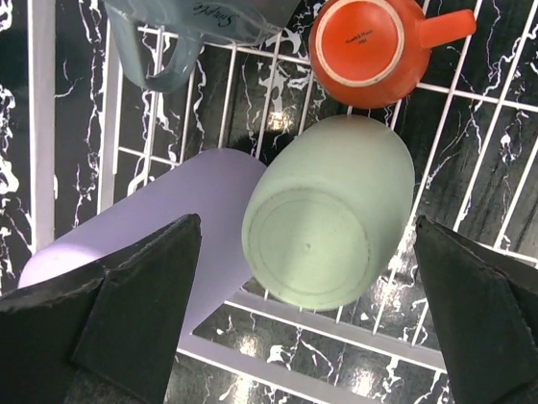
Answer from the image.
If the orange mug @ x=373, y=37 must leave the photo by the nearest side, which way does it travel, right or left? right
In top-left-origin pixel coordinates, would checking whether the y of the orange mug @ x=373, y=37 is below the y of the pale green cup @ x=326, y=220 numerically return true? yes
